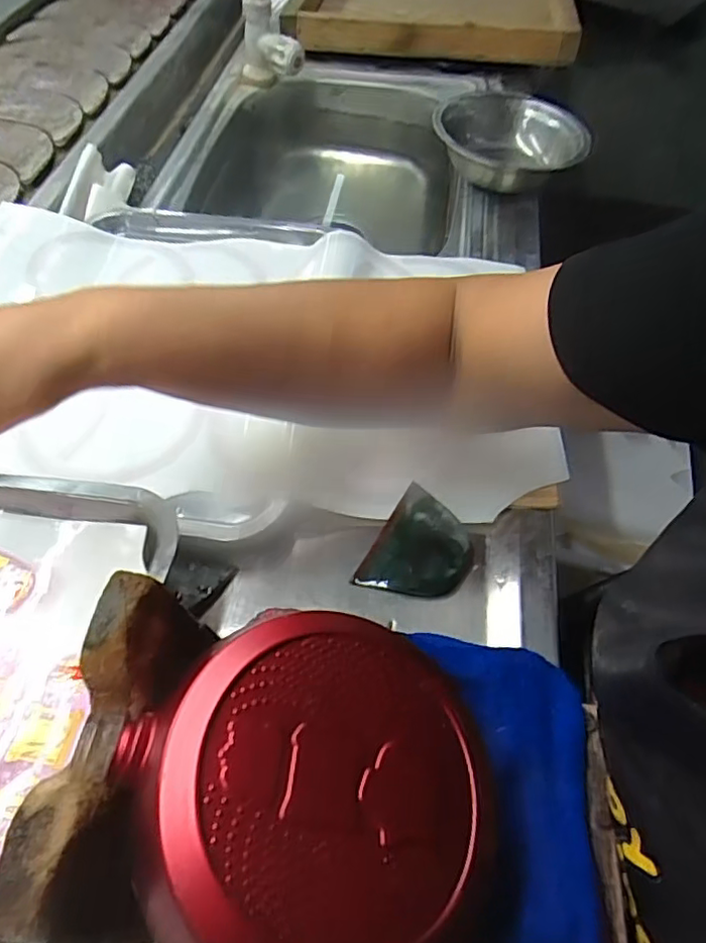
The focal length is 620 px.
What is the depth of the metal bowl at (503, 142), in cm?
69.1
